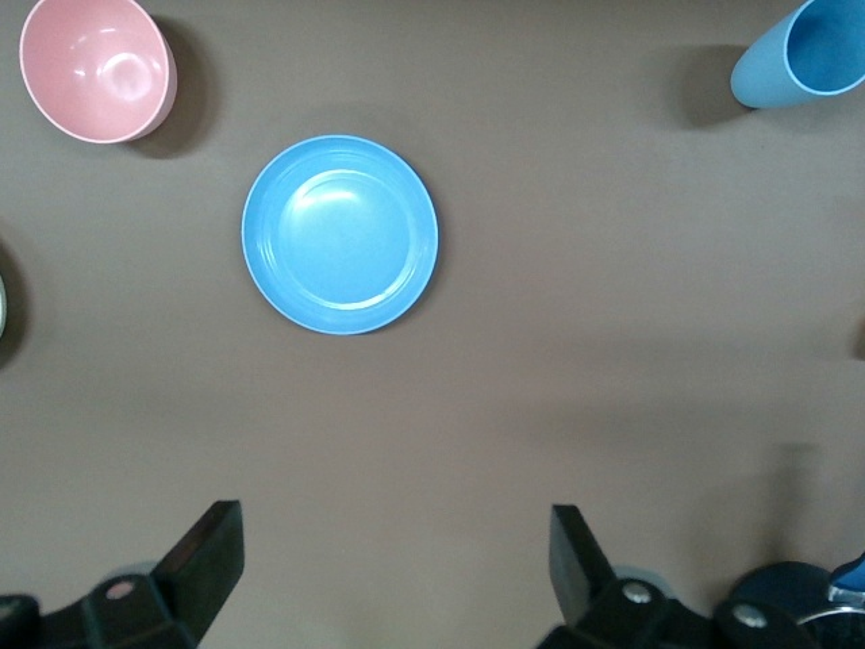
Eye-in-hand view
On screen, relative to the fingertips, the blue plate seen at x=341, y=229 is higher.
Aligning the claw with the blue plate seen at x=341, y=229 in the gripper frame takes 8 centimeters left and 12 centimeters up.
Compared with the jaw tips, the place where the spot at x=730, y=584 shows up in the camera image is lower.
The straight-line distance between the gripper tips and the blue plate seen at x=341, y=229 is 42 centimeters.
